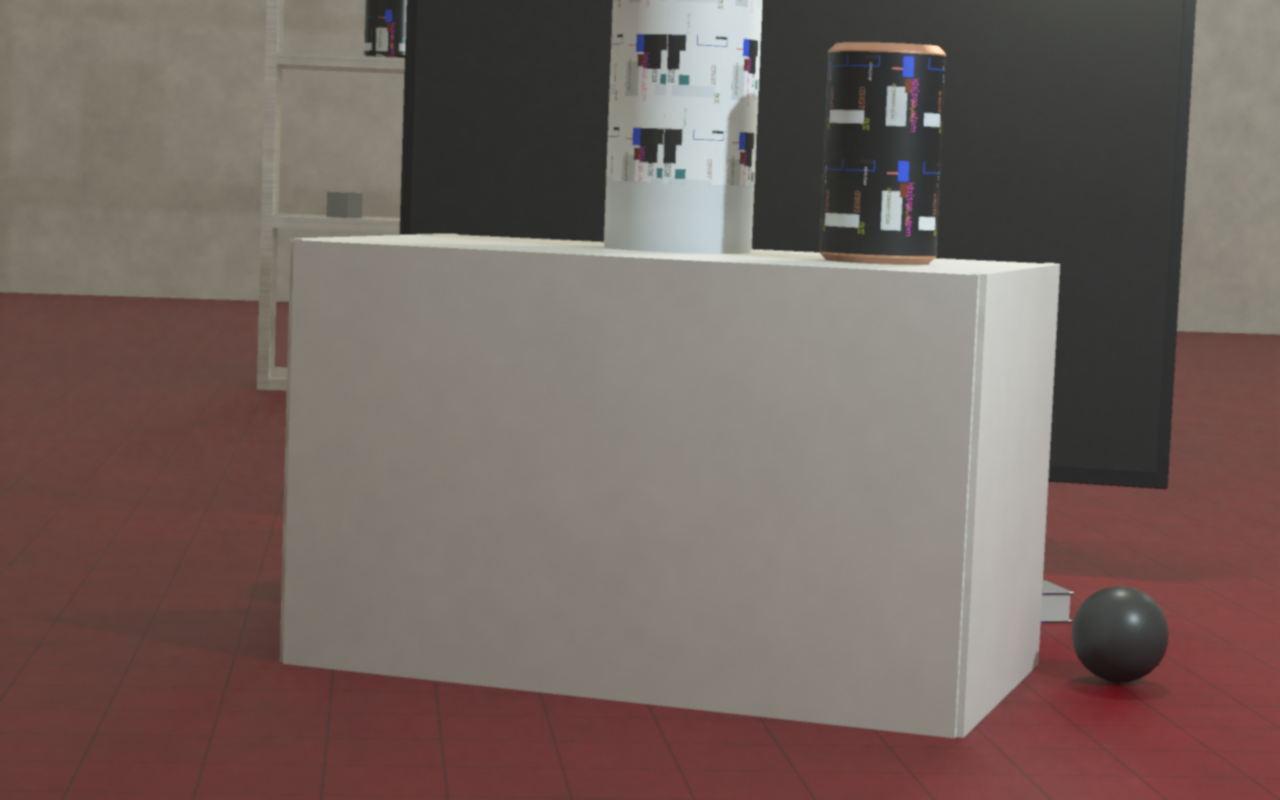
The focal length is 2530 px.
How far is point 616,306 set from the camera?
137.1 cm

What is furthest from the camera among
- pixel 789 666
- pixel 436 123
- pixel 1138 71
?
pixel 436 123

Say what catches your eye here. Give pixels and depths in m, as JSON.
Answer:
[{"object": "can", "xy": [882, 153], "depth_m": 1.395}]

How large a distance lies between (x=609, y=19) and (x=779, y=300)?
2.126 feet

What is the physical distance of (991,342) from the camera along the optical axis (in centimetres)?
133.0

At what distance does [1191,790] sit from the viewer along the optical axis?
48.51 inches

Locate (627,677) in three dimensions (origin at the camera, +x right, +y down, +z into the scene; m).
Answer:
(-0.007, 0.152, 1.385)

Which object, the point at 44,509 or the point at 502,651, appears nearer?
the point at 502,651

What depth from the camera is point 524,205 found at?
6.438 ft

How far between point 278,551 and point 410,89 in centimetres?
38.3

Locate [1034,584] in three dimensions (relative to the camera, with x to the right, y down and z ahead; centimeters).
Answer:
(23.5, 11.0, 150.8)

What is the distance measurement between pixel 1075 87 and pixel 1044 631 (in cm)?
43.7

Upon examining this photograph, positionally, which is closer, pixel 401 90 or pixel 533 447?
pixel 533 447

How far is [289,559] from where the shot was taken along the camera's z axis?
1447mm

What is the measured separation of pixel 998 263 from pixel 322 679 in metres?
0.465

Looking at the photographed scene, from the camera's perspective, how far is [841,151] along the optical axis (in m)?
1.406

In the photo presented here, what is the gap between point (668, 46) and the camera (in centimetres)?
145.4

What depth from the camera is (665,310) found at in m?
1.362
